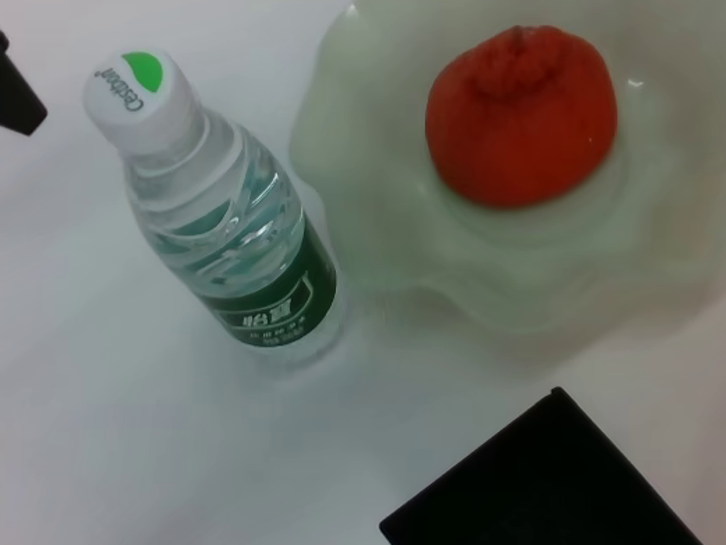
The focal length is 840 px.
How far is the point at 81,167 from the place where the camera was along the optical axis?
496 millimetres

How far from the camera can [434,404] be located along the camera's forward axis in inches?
15.08

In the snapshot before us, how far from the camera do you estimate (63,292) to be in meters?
0.458

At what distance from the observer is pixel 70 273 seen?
462 mm

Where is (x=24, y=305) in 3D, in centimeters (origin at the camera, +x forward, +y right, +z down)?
(45.9, -18.5, 1.8)

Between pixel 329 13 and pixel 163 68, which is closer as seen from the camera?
pixel 163 68

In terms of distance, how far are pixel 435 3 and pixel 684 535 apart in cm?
29.2

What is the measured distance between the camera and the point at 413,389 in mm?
388

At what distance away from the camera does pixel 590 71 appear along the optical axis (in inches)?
15.01

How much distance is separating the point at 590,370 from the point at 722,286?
0.069m

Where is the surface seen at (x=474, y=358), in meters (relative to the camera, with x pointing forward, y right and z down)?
(0.389, 0.051, 0.040)

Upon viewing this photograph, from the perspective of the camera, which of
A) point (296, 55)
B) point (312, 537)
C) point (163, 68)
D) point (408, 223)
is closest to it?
point (163, 68)

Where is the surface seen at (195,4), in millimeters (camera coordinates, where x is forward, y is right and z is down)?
(538, -105, -169)

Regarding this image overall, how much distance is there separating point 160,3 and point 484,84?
0.263 m

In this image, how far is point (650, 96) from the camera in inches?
16.44

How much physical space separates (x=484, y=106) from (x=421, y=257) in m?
0.075

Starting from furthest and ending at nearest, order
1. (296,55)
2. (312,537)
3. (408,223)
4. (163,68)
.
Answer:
(296,55)
(408,223)
(312,537)
(163,68)

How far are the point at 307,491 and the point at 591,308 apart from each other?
0.502 feet

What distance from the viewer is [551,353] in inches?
15.04

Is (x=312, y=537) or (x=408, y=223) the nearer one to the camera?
(x=312, y=537)

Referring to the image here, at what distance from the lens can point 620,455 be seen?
0.245 metres

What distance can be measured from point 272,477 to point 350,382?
56 millimetres

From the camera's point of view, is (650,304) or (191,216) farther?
(650,304)
